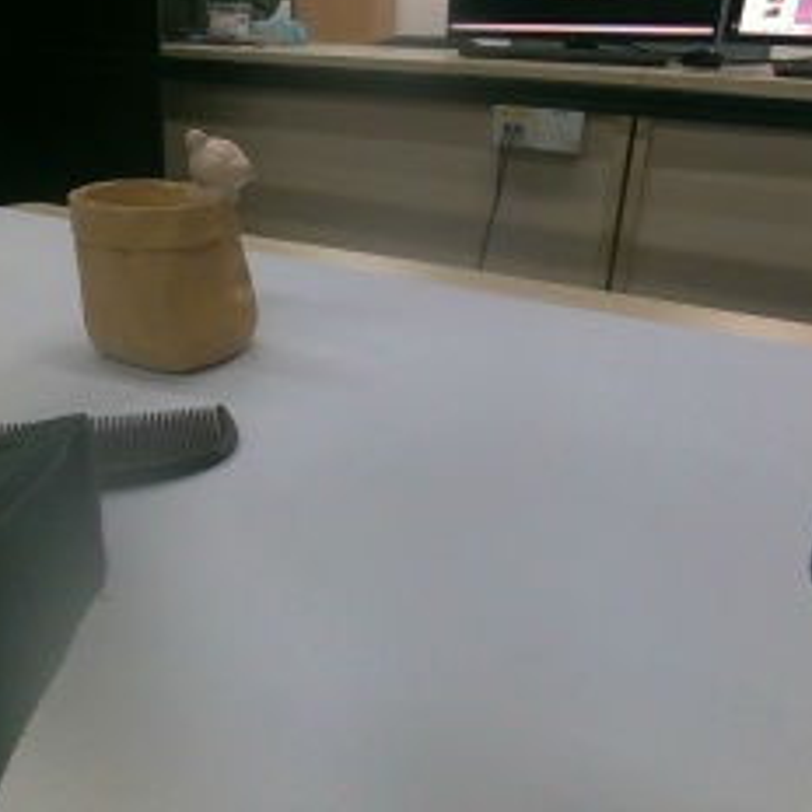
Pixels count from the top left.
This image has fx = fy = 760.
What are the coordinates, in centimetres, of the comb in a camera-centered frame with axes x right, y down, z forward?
(-8.8, 2.1, 28.8)
